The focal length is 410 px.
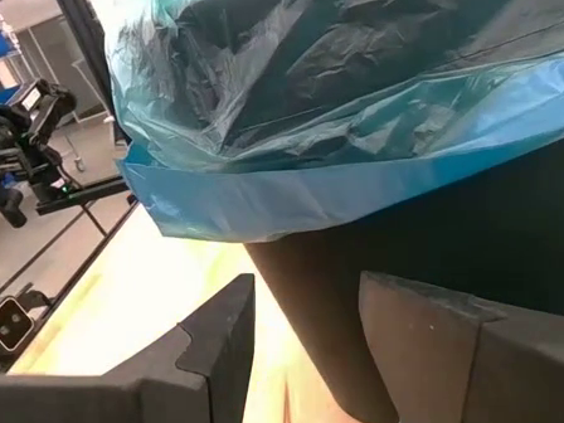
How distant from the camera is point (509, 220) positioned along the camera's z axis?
13.3 cm

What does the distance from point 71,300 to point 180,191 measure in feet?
1.374

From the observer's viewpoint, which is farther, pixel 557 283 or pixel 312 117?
pixel 557 283

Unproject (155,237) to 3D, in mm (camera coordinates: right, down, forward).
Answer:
(-177, 36, 562)

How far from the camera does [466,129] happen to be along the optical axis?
10.3 cm

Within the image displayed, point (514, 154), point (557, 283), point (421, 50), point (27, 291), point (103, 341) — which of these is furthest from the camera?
point (27, 291)

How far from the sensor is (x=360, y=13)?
0.362 ft

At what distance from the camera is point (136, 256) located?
529 mm

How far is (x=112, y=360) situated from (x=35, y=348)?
120mm

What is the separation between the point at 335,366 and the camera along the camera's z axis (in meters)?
0.208

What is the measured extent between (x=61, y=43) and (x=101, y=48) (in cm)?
402.4

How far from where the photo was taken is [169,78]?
0.119 m

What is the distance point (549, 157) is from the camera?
0.407ft

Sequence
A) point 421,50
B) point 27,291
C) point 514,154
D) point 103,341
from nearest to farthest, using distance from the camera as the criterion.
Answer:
point 514,154 < point 421,50 < point 103,341 < point 27,291

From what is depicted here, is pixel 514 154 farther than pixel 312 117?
No

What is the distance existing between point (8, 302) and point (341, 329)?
0.390 meters

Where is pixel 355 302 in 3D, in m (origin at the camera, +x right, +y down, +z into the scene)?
(0.029, 0.036, 0.162)

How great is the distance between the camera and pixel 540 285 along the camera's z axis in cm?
15.3

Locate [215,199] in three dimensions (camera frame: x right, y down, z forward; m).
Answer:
(-0.022, -0.004, 0.132)

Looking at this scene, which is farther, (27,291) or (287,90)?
(27,291)

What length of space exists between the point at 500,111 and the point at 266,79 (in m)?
0.060

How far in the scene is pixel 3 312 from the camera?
0.400 meters

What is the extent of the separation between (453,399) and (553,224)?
10.0 centimetres
